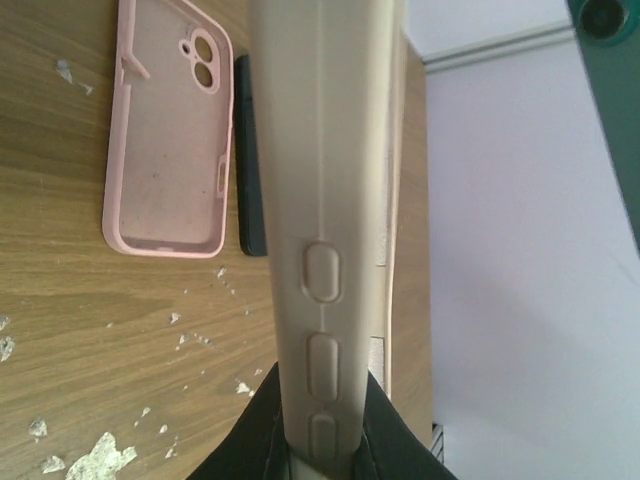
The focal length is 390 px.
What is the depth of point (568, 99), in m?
0.669
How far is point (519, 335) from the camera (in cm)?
70.7
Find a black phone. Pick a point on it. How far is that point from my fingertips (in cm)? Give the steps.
Where the fingertips would meet: at (321, 384), depth: about 9.5 cm
Black phone: at (247, 172), depth: about 27.9 cm
Ahead = object depth - fingertip depth = 27.9 - 9.5 = 18.4 cm
Right of the fingertips: about -5.1 cm
Down from the fingertips: about -8.5 cm
Distance = sqrt(ahead^2 + right^2 + down^2) = sqrt(18.4^2 + (-5.1)^2 + (-8.5)^2) = 20.9 cm
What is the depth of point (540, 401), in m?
0.693
